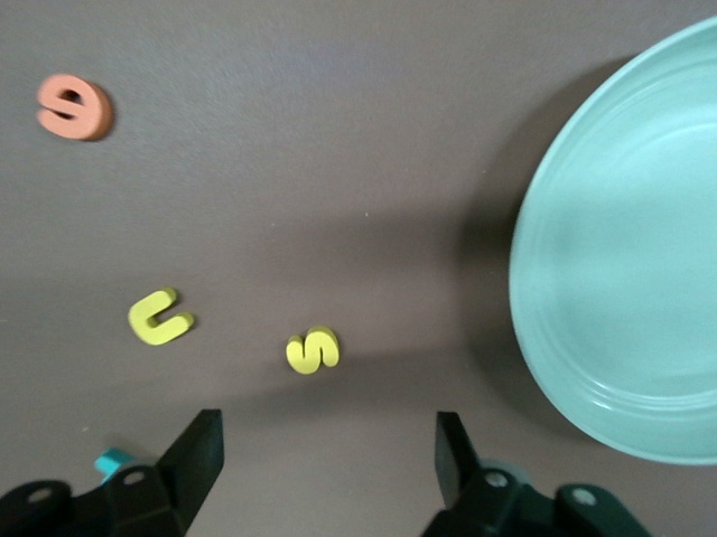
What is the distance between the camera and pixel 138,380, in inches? Relative to the camera, pixel 138,380 sits at a depth of 8.7 in.
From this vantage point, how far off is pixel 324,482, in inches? The range from the camera to pixel 324,482 is 9.3 in.
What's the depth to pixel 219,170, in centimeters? The z-distance from the camera to pixel 219,170 is 19.8 cm.
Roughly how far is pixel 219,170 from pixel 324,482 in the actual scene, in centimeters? Measured in 3D, the distance from pixel 219,170 to pixel 324,482 is 17.3 cm.
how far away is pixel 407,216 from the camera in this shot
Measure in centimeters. The camera sees pixel 407,216 at a depth of 20.4 cm.
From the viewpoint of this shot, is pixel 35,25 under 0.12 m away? No
